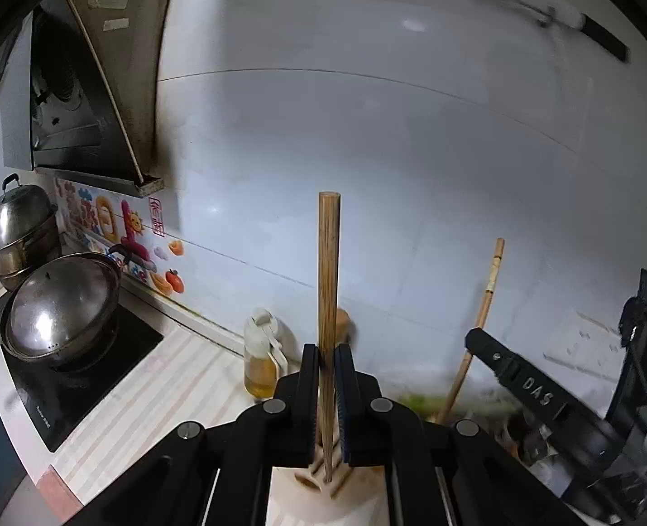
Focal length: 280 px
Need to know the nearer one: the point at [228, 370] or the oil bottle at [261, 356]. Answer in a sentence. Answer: Between the point at [228, 370] and the oil bottle at [261, 356], the lens is nearest to the oil bottle at [261, 356].
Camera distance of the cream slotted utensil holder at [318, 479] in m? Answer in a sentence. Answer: By my estimate, the cream slotted utensil holder at [318, 479] is 0.208 metres from the camera.
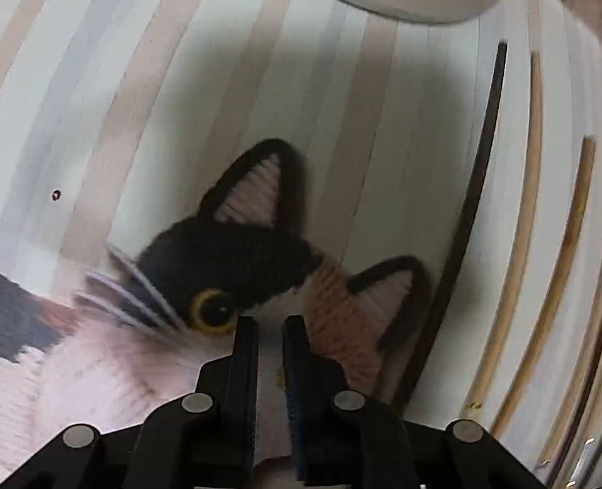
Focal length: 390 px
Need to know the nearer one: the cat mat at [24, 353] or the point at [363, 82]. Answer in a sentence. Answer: Between the cat mat at [24, 353] and the point at [363, 82], the lens is nearest to the cat mat at [24, 353].
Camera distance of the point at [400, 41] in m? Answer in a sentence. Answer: By my estimate, the point at [400, 41] is 0.127 metres from the camera.
